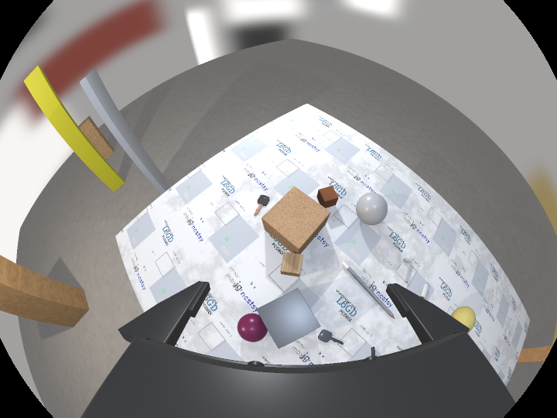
Please give distance of pixel (316, 358) from the box at (295, 220). [inches] Round it.
=> 8
What's the camera depth reading for the key at (327, 337)? [inches] Round it.
=> 9
Find the distance between the pencil at (367, 289) and the ball at (251, 327). [inches] Round it.
=> 7
